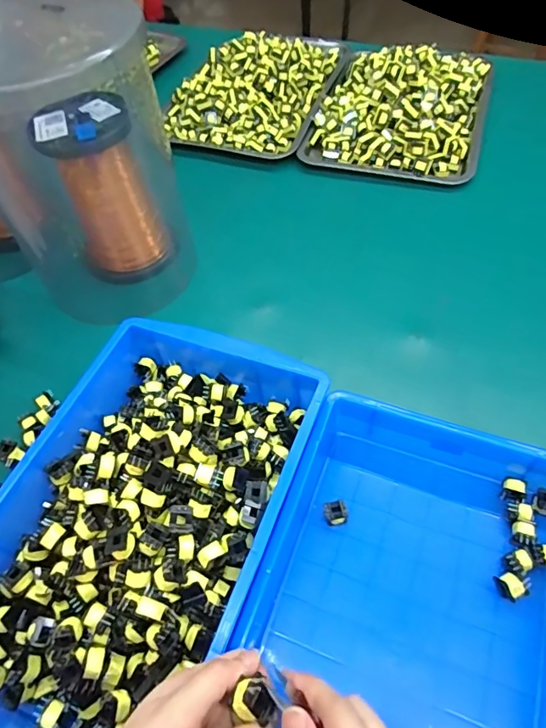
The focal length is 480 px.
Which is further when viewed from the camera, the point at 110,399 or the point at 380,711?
the point at 110,399

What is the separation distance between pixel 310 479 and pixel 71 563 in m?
0.23

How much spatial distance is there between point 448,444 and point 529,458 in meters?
0.07

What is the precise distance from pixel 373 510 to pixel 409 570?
0.200ft

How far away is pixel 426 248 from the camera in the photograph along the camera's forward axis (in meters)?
0.64

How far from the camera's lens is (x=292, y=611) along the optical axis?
416mm

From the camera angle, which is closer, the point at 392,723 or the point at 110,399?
the point at 392,723

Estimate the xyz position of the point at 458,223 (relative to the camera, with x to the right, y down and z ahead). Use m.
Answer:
(0.254, -0.193, 0.656)

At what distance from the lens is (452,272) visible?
0.61 metres

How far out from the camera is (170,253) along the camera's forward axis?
2.183 ft

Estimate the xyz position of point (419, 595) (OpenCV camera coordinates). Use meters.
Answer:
(0.125, 0.197, 0.408)

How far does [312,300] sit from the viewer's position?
0.62 m

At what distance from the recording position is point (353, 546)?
44.0 cm

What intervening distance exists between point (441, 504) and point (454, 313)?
0.793 ft

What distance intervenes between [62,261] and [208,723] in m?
0.54

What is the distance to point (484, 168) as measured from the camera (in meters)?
0.72

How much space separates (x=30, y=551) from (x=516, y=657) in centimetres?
40.0

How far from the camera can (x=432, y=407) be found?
0.54 meters

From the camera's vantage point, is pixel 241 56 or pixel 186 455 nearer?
pixel 186 455

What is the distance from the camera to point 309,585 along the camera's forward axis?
427mm

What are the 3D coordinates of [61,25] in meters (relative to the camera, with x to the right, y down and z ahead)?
(-0.208, -0.333, 0.470)

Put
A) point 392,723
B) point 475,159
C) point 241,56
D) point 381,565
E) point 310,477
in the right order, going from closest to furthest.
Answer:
point 392,723 < point 381,565 < point 310,477 < point 475,159 < point 241,56

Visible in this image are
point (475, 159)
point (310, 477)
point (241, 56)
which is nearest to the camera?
point (310, 477)
